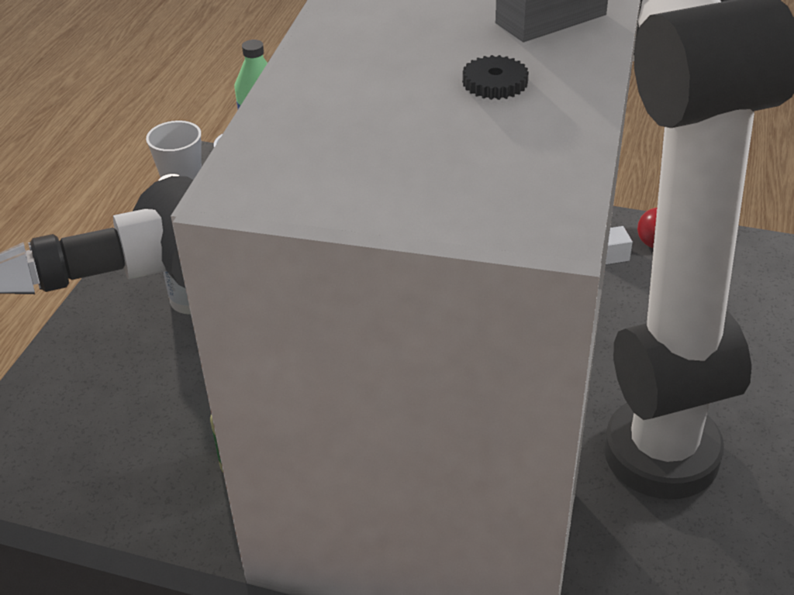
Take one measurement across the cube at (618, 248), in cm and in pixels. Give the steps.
Real span ≈ 4.8 cm
Edge pixels: (617, 262), (622, 226)
Span in pixels = √((622 - 617)² + (262 - 226)²) = 36 px
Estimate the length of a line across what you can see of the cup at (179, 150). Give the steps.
Real span ≈ 7.0 cm
Edge pixels: (150, 150), (200, 150)
Span in pixels = 200 - 150 = 50 px
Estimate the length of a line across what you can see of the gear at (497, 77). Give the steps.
Real span ≈ 4.1 cm
Edge pixels: (462, 77), (528, 77)
Span in pixels = 528 - 462 = 66 px
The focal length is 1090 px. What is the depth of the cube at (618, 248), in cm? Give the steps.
Depth = focal length × real span / span in pixels = 1090 × 4.8 / 36 = 145.3 cm
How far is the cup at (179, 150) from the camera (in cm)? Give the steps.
Depth = focal length × real span / span in pixels = 1090 × 7.0 / 50 = 152.6 cm
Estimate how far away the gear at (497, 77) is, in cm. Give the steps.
Depth = focal length × real span / span in pixels = 1090 × 4.1 / 66 = 67.7 cm
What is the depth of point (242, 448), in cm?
70.1
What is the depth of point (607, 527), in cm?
115.9
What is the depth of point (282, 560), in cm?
77.7
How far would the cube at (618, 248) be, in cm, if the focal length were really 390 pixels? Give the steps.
Depth = focal length × real span / span in pixels = 390 × 4.8 / 36 = 52.0 cm
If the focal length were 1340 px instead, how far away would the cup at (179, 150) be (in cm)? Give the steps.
Depth = focal length × real span / span in pixels = 1340 × 7.0 / 50 = 187.6 cm
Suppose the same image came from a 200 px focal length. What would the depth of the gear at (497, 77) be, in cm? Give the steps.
Depth = focal length × real span / span in pixels = 200 × 4.1 / 66 = 12.4 cm
